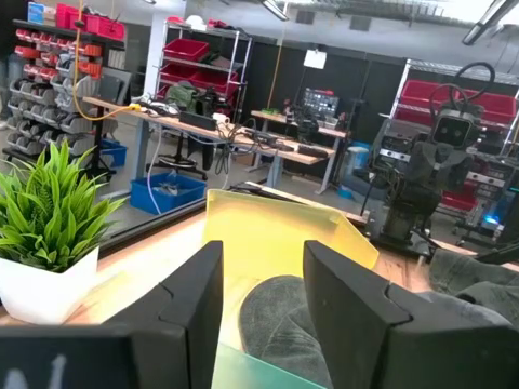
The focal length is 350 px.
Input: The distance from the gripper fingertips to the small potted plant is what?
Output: about 247 mm
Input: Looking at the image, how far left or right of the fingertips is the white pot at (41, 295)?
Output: 186 mm left
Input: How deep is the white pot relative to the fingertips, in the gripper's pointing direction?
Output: about 172 mm
